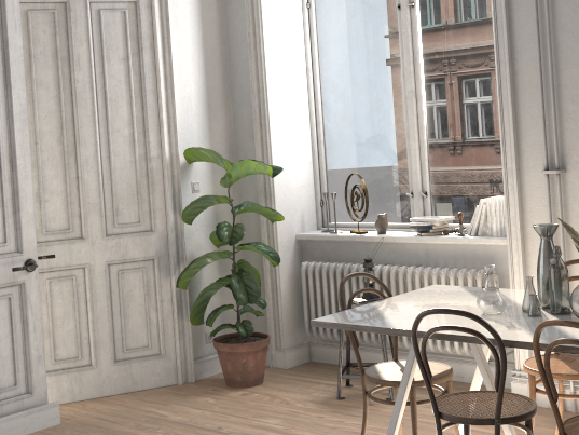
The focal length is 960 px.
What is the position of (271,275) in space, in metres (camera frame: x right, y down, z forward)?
(-0.14, 0.42, 6.97)

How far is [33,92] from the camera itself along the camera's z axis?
20.1ft

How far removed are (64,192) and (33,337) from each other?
1024 millimetres

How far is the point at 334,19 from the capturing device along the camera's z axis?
23.0ft

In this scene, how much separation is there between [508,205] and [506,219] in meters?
0.09

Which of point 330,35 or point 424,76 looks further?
point 330,35

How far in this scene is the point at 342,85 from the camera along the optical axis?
7.03 m

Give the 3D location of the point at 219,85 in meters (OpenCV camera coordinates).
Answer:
(-0.51, -0.97, 6.97)

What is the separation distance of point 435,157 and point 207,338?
6.71 feet

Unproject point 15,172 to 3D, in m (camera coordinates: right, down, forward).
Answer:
(-1.65, -0.27, 5.66)

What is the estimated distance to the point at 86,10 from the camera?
6261 millimetres

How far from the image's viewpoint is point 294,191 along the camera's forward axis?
706 centimetres

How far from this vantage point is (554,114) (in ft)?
17.9

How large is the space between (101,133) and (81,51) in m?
0.57

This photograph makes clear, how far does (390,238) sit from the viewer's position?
6.53m

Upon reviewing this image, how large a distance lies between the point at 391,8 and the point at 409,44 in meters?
0.32

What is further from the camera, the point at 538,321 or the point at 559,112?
the point at 559,112

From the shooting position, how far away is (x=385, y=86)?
267 inches

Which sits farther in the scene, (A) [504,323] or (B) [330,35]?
(B) [330,35]

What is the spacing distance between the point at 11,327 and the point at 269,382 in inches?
72.4

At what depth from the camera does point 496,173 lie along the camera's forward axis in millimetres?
6318

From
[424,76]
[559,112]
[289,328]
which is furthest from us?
[289,328]

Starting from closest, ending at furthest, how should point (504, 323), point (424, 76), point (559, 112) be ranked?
point (504, 323) < point (559, 112) < point (424, 76)
